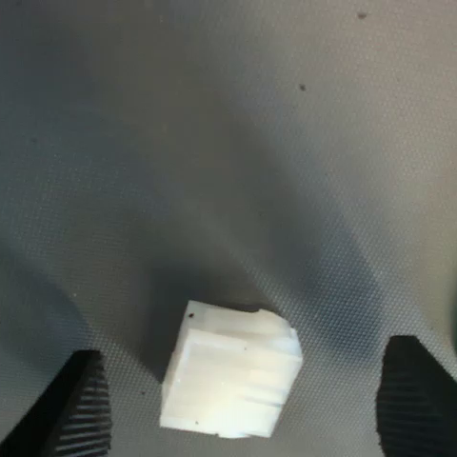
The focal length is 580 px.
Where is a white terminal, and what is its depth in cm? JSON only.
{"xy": [236, 361], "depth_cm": 11.5}
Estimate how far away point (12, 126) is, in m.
0.102
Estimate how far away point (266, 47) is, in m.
0.098
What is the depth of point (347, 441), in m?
0.143
